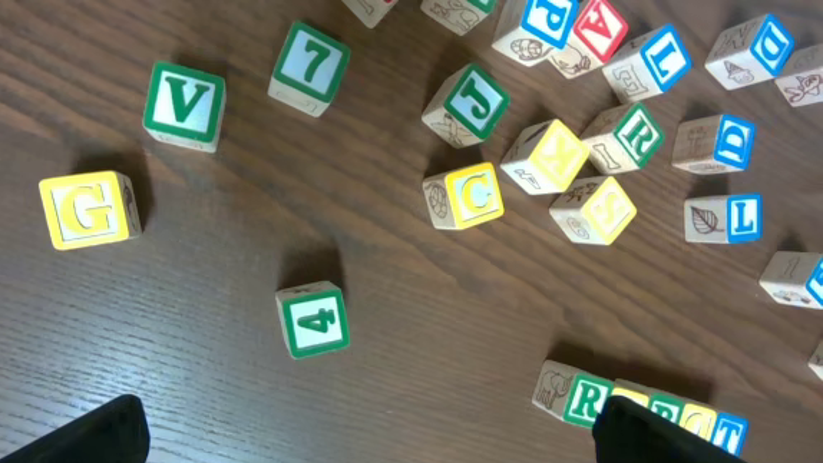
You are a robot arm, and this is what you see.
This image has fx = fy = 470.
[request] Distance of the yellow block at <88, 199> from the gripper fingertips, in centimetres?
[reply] 16.6
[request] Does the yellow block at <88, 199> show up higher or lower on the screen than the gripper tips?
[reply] higher
